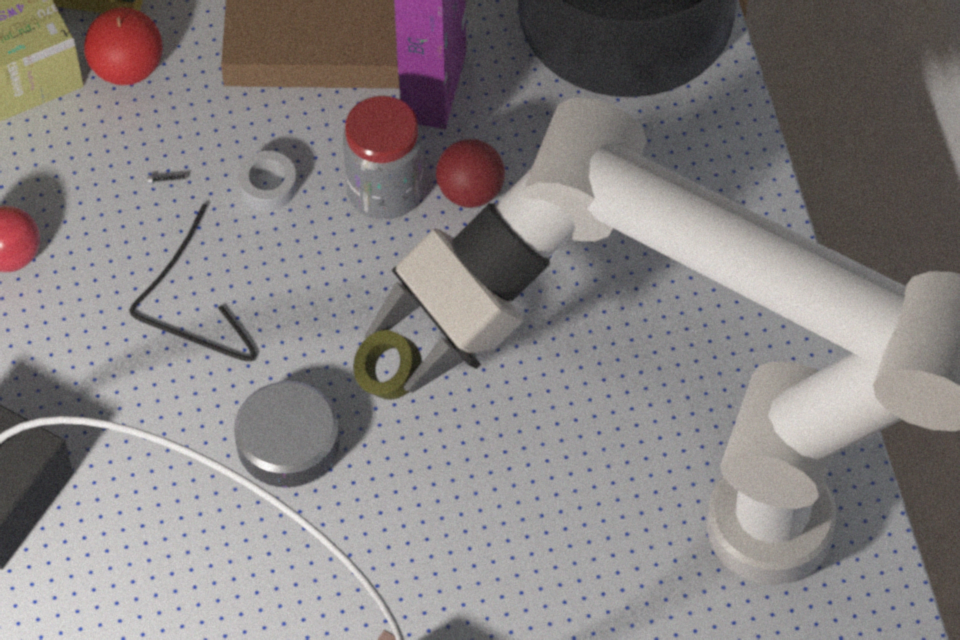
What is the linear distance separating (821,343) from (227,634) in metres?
0.555

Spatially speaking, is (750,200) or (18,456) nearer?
(18,456)

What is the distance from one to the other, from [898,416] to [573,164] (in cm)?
36.3

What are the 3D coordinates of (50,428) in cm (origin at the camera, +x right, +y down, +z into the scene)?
(-35.5, 9.0, 261.6)

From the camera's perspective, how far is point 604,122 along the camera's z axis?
248.8 cm

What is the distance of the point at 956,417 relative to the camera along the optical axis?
2230 mm

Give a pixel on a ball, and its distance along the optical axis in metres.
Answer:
(470, 173), 2.674 metres

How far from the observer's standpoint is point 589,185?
246.2 cm

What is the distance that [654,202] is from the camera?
2.415 meters

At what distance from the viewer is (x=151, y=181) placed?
273.0 centimetres

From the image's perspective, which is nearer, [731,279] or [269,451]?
[731,279]

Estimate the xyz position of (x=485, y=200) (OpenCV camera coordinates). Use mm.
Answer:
(5, -102, 2692)

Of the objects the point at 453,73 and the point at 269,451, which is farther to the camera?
the point at 453,73

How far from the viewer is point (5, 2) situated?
8.998ft

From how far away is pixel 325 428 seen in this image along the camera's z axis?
257.4 centimetres

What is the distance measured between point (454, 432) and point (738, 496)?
25.4 centimetres

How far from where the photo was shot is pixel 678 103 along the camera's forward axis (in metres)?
2.774

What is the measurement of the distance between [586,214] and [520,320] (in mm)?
105
